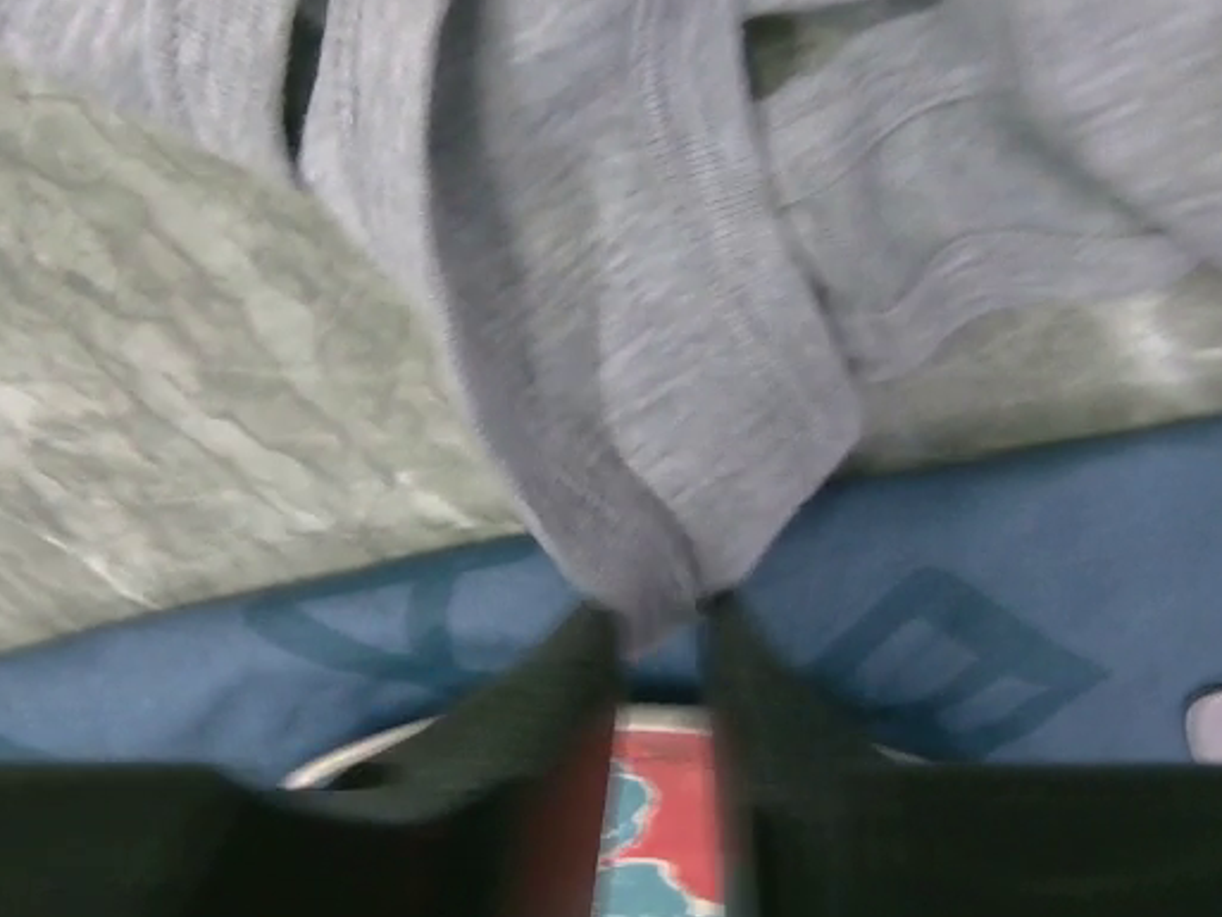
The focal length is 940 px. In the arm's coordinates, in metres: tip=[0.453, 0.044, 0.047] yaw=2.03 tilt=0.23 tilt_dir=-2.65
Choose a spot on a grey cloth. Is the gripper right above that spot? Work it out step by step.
Grey cloth: at (668, 267)
Where the gripper would land: (661, 607)
Gap right in the picture ≈ 0.001 m
Gap up in the picture ≈ 0.052 m
Picture right, in the arm's axes = (cos(yaw), sin(yaw)) = (cos(2.03), sin(2.03)) = (-0.443, 0.896)
Picture up, in the arm's axes = (-sin(yaw), cos(yaw)) = (-0.896, -0.443)
Move = gap right × picture right + gap up × picture up = 0.001 × (-0.443, 0.896) + 0.052 × (-0.896, -0.443) = (-0.047, -0.022) m
Target = tip + move = (0.453, 0.044) + (-0.047, -0.022) = (0.406, 0.022) m
Distance to move = √((-0.047)² + (-0.022)²) = 0.052 m
Lined up (within 0.02 m)? 0.052 ≥ 0.02, so no
